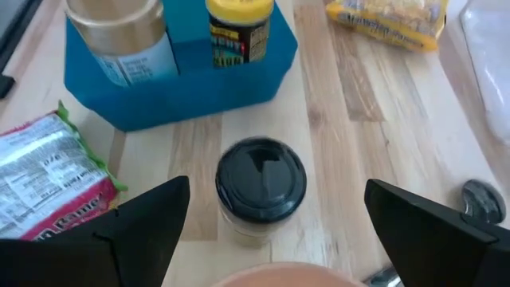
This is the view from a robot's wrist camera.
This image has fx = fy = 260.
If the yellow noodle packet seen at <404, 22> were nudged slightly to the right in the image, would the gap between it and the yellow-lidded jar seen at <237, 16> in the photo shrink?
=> no
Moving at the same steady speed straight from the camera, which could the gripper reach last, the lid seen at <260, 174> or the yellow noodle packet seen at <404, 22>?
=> the yellow noodle packet
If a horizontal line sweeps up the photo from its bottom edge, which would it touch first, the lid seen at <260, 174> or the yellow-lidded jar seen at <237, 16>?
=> the lid
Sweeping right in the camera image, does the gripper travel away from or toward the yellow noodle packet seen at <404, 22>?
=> toward
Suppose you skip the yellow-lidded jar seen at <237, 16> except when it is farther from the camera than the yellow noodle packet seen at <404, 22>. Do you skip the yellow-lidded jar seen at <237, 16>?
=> yes
